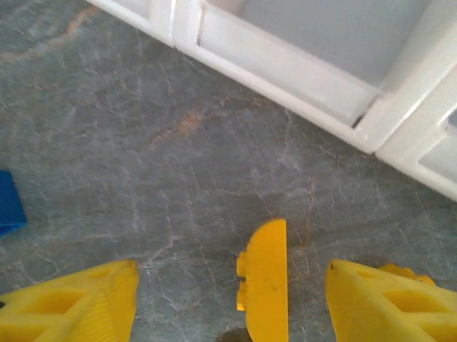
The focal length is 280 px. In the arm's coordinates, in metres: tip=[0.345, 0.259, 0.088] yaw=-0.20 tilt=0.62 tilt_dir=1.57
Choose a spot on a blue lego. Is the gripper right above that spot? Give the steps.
Blue lego: pixel (11, 211)
Where the gripper would land: (244, 255)
Gap right in the image: about -0.148 m
Gap up in the image: about 0.020 m
Image right, in the arm's axes = (cos(yaw), sin(yaw)) = (cos(-0.20), sin(-0.20)) = (0.980, -0.199)
Image up, in the arm's axes = (-sin(yaw), cos(yaw)) = (0.199, 0.980)
Move = gap right * image right + gap up * image up = -0.148 * (0.980, -0.199) + 0.020 * (0.199, 0.980) = (-0.141, 0.049) m
New position = tip + move = (0.345, 0.259) + (-0.141, 0.049) = (0.204, 0.308) m
Length of the move = sqrt((-0.141)^2 + 0.049^2) = 0.149 m
Lined up (within 0.02 m)? 0.149 >= 0.02, so no
